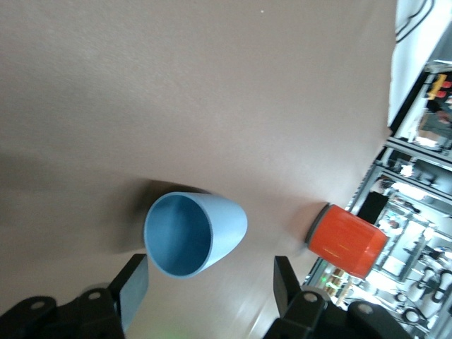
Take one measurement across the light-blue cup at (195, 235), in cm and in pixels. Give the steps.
Actual size ≈ 7.2 cm
Edge pixels: (195, 193), (195, 274)
Size in pixels = 274 - 193 = 81 px
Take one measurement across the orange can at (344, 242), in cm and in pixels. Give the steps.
Actual size ≈ 17.2 cm
Edge pixels: (332, 264), (358, 218)
Size in pixels = √((358 - 332)² + (264 - 218)²) = 53 px
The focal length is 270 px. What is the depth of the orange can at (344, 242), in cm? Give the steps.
Distance = focal length × actual size / size in pixels = 270 × 17.2 / 53 = 87.6 cm
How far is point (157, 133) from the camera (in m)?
0.233
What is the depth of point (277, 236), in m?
0.642
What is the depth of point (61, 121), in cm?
17.0
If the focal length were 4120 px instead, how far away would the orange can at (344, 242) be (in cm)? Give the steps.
Distance = focal length × actual size / size in pixels = 4120 × 17.2 / 53 = 1337.1 cm
